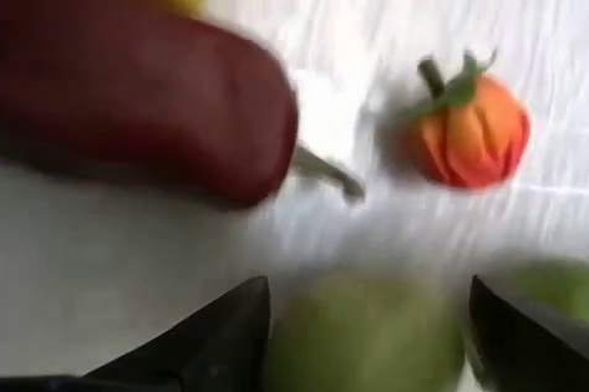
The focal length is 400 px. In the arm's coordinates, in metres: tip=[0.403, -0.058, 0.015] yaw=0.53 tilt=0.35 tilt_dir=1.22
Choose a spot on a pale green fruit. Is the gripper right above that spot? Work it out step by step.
Pale green fruit: at (359, 355)
Where the gripper would land: (367, 294)
Error right in the image ≈ -0.010 m
Error up in the image ≈ -0.007 m
Image right, in the arm's axes = (cos(yaw), sin(yaw)) = (cos(0.53), sin(0.53)) = (0.863, 0.506)
Image up, in the arm's axes = (-sin(yaw), cos(yaw)) = (-0.506, 0.863)
Move = error right * image right + error up * image up = -0.010 * (0.863, 0.506) + (-0.007) * (-0.506, 0.863) = (-0.005, -0.011) m
Goal = tip + move = (0.403, -0.058) + (-0.005, -0.011) = (0.398, -0.069) m
Length of the move = sqrt((-0.005)^2 + (-0.011)^2) = 0.012 m
Lined up (within 0.02 m)? 0.012 < 0.02, so yes
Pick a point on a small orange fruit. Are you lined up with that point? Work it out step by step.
Small orange fruit: at (473, 128)
Where the gripper would land: (367, 294)
Error right in the image ≈ 0.023 m
Error up in the image ≈ 0.043 m
Image right, in the arm's axes = (cos(yaw), sin(yaw)) = (cos(0.53), sin(0.53)) = (0.863, 0.506)
Image up, in the arm's axes = (-sin(yaw), cos(yaw)) = (-0.506, 0.863)
Move = error right * image right + error up * image up = 0.023 * (0.863, 0.506) + 0.043 * (-0.506, 0.863) = (-0.002, 0.049) m
Goal = tip + move = (0.403, -0.058) + (-0.002, 0.049) = (0.401, -0.009) m
Length of the move = sqrt((-0.002)^2 + 0.049^2) = 0.049 m
Lined up (within 0.02 m)? 0.049 >= 0.02, so no
